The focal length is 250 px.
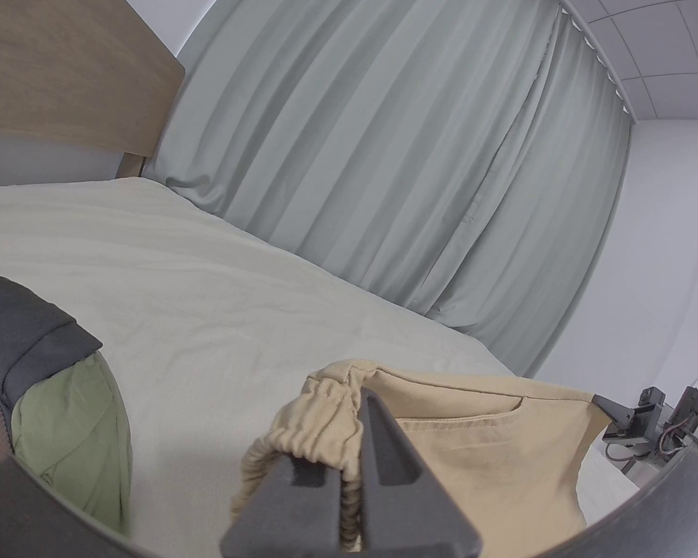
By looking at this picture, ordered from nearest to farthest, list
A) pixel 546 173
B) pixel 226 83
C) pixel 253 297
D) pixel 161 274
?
1. pixel 161 274
2. pixel 253 297
3. pixel 226 83
4. pixel 546 173

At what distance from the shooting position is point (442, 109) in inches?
37.63

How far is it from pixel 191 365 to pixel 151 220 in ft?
1.482

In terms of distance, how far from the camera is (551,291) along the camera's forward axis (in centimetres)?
144.9

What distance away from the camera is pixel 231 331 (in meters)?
0.344

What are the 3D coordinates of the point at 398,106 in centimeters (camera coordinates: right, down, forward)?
(22.0, -74.7, 91.6)

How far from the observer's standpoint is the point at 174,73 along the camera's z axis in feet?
1.970

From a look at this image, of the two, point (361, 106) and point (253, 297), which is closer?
point (253, 297)

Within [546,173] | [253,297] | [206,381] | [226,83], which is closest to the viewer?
[206,381]

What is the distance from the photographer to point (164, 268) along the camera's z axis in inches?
14.57

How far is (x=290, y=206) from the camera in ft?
3.178

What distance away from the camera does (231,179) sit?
896 millimetres

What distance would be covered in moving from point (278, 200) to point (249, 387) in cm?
85.0

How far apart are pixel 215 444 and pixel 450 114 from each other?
52.03 inches

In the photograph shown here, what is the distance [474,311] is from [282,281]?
114.4 cm

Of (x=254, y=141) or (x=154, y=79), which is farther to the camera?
(x=254, y=141)

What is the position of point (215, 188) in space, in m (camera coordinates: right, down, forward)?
(-0.544, -0.365, 0.884)

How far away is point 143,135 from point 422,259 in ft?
4.353

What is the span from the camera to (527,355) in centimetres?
158.7

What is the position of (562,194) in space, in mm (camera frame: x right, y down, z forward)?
(1387, -523, 1237)

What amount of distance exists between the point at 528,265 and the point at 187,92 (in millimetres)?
1966

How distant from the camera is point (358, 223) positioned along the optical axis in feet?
3.498
